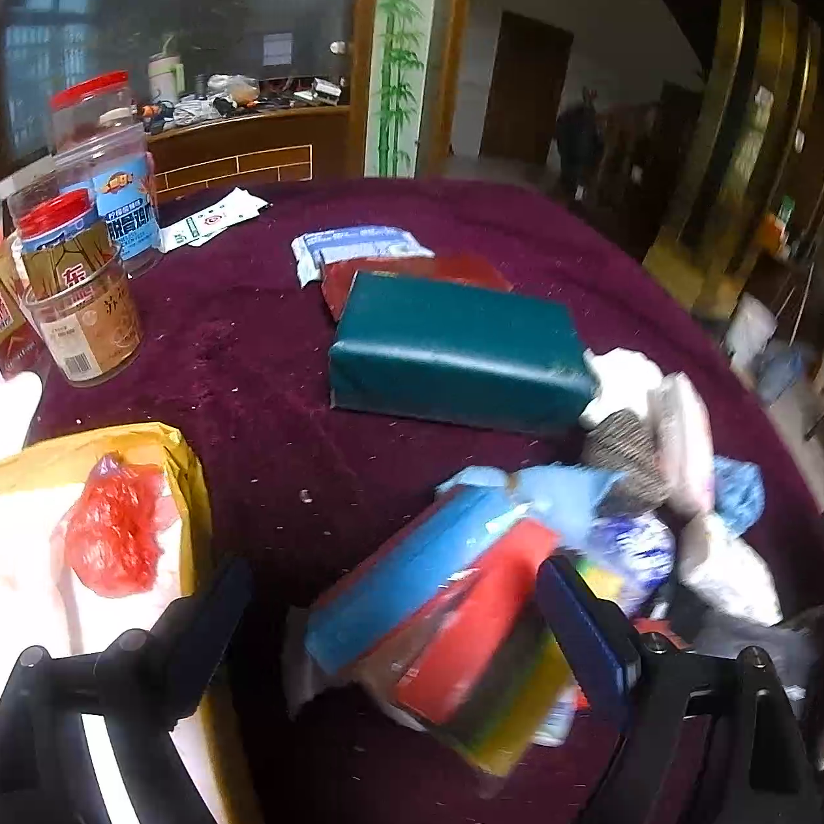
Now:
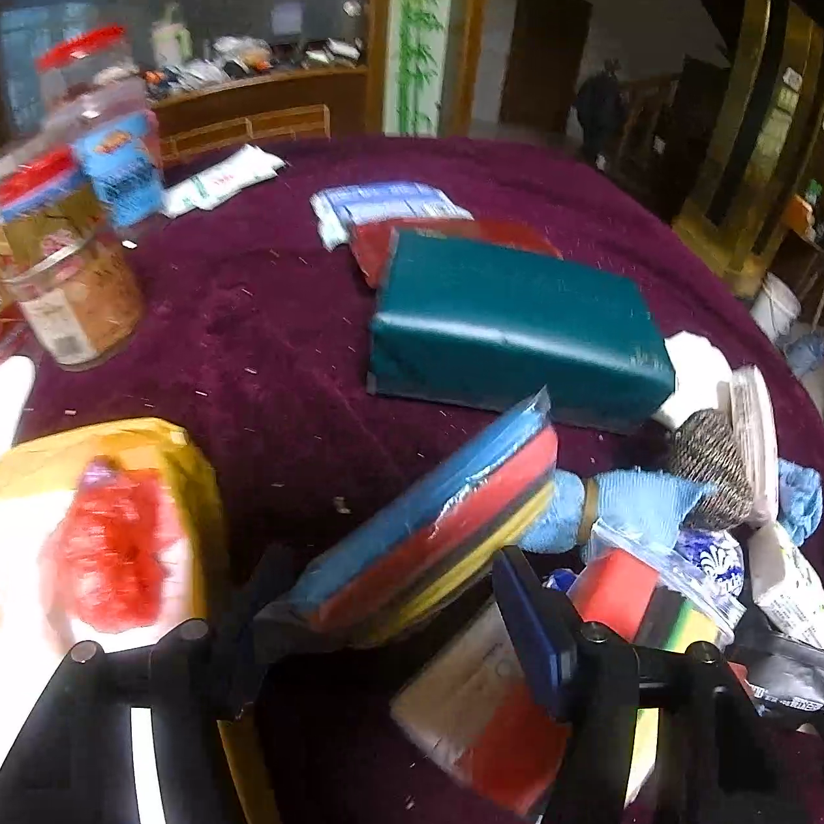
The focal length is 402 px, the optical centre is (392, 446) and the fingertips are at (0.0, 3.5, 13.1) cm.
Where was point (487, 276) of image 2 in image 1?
[427, 309]
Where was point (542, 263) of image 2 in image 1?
[482, 295]
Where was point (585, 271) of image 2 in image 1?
[525, 300]
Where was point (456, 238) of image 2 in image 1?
[406, 277]
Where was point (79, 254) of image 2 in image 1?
[91, 284]
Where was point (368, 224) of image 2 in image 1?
[337, 264]
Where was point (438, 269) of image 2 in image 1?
[387, 303]
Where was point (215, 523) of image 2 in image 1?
[203, 508]
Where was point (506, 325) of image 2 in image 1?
[440, 347]
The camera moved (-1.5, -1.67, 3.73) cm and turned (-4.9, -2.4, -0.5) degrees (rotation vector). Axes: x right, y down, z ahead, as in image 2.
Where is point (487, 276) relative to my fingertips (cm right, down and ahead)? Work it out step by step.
In image 1: (427, 309)
Lens distortion: too large to triangulate
Estimated depth ≈ 17.5 cm
Right of the camera ≈ 4.5 cm
Down from the camera ≈ -8.1 cm
Offset = (right, down, depth) - fingertips = (4.5, -8.1, 17.5) - (0.0, 3.5, 13.1) = (4.5, -11.6, 4.4) cm
Between the fingers? no
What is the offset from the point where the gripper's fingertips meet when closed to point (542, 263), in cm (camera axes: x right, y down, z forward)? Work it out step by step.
In image 1: (482, 295)
Lens distortion: too large to triangulate
Estimated depth ≈ 18.7 cm
Right of the camera ≈ 7.9 cm
Down from the camera ≈ -9.7 cm
Offset = (right, down, depth) - fingertips = (7.9, -9.7, 18.7) - (0.0, 3.5, 13.1) = (7.9, -13.2, 5.6) cm
Between the fingers? no
